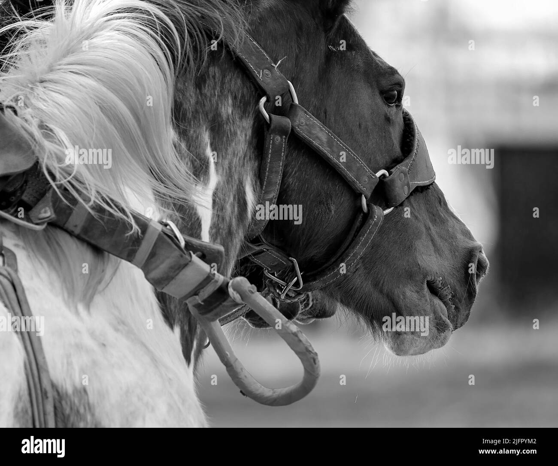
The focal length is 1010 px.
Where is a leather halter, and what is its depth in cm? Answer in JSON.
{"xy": [338, 161], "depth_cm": 139.9}
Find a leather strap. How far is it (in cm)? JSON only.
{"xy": [271, 167], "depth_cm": 134.4}
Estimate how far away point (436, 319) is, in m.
1.56
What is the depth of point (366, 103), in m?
1.45
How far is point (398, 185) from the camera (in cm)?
148.3
